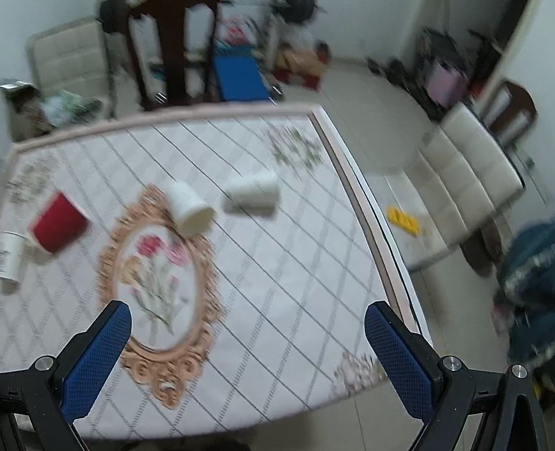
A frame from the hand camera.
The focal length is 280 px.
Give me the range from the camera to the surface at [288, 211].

roughly 564 millimetres

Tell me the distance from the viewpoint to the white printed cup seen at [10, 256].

roughly 337 millimetres

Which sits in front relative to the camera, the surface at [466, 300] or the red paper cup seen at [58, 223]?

the red paper cup seen at [58, 223]

